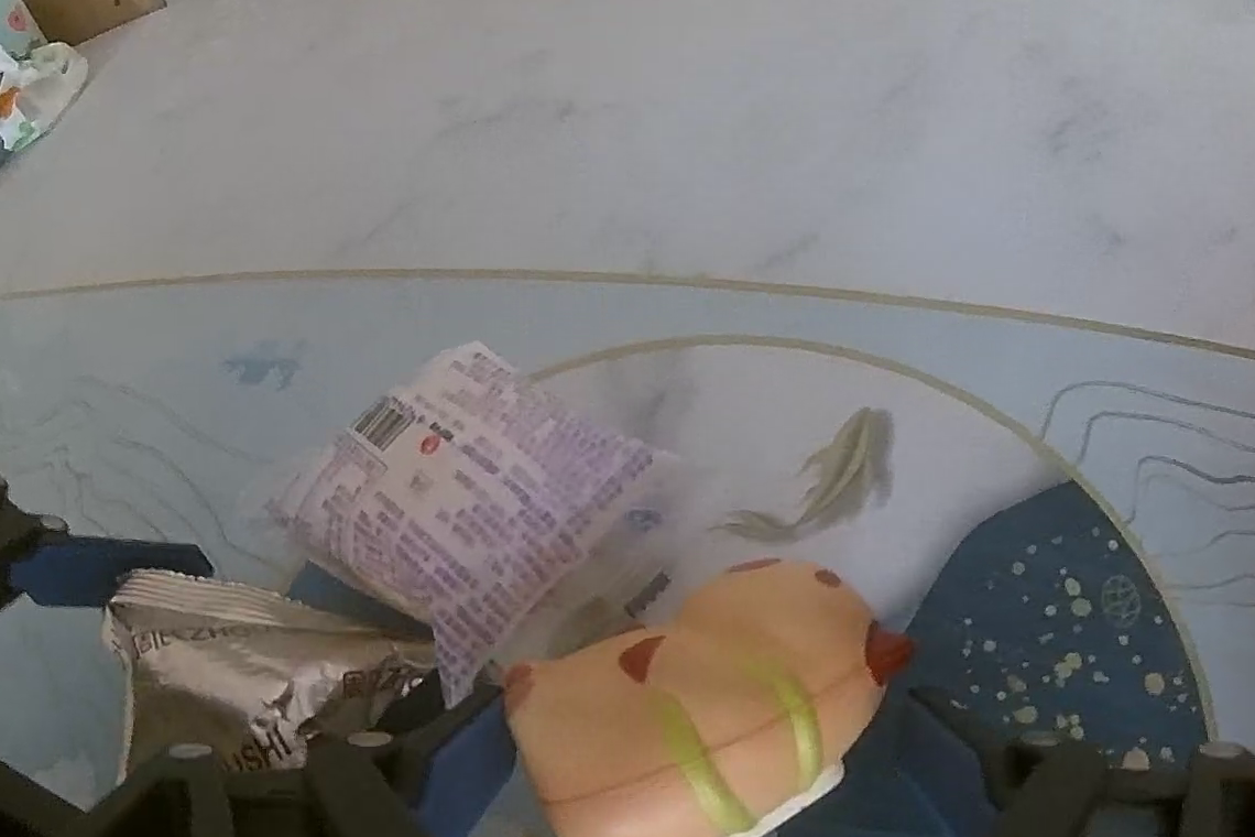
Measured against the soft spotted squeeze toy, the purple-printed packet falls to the left in the image.
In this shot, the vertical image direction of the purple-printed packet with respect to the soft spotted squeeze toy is up.
